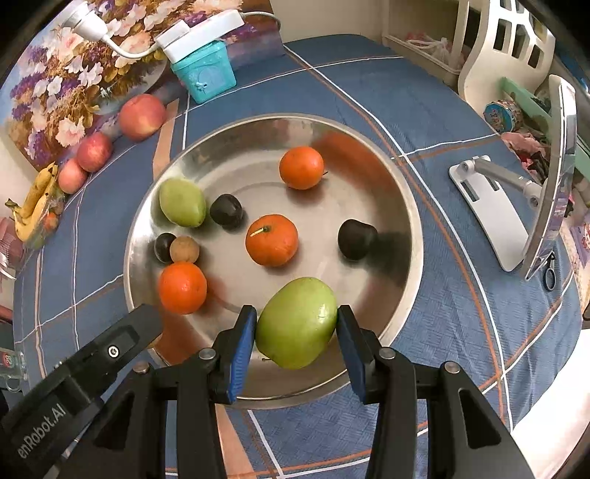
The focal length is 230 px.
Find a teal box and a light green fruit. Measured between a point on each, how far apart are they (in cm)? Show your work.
Teal box: at (205, 72), depth ≈ 21.8 cm
Light green fruit: at (295, 326), depth ≈ 10.0 cm
Offset in the image plane ≈ 30.5 cm
Depth offset = 21.8 - 10.0 = 11.8 cm
Straight-line distance = √(offset in the image plane² + depth offset²) = √(30.5² + 11.8²) = 32.7 cm
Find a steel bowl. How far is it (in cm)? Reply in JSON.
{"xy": [236, 160], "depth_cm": 19.6}
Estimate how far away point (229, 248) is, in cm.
17.5
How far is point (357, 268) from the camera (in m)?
0.15
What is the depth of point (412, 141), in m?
0.18
